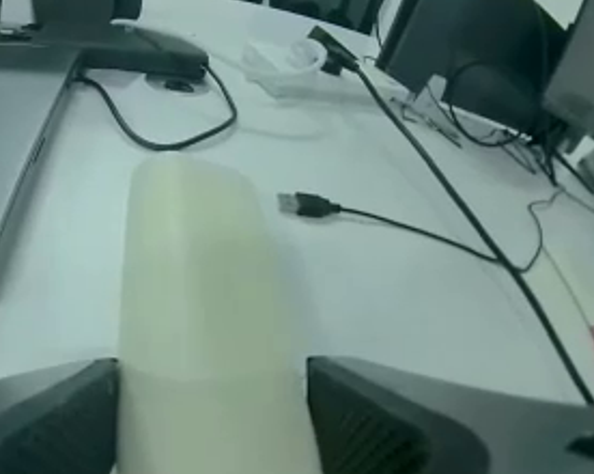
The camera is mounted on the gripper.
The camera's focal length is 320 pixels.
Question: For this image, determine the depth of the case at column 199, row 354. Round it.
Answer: Roughly 10cm

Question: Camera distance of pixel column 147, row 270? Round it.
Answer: Roughly 10cm

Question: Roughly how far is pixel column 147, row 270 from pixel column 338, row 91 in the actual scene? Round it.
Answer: Roughly 36cm

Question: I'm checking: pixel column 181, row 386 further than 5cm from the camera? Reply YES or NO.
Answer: YES

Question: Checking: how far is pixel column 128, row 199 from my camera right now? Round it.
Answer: Roughly 15cm

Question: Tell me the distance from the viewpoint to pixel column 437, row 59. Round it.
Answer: Roughly 49cm

